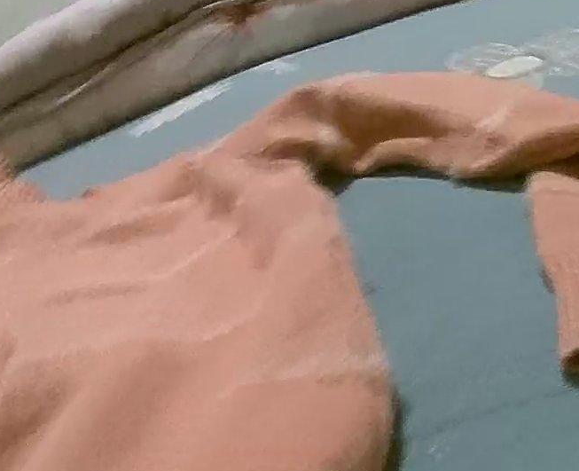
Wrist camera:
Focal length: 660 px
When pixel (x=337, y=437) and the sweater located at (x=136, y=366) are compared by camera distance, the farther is the sweater located at (x=136, y=366).
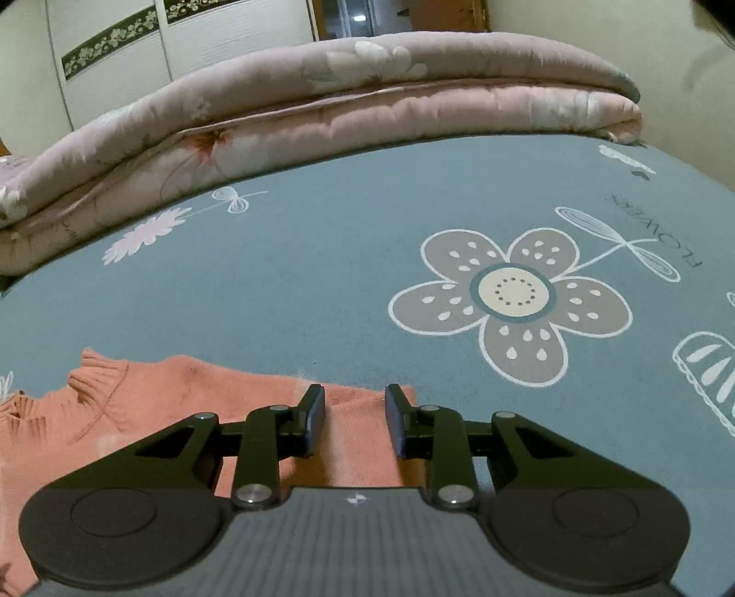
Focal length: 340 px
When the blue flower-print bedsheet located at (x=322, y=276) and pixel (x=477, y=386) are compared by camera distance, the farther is the blue flower-print bedsheet located at (x=322, y=276).
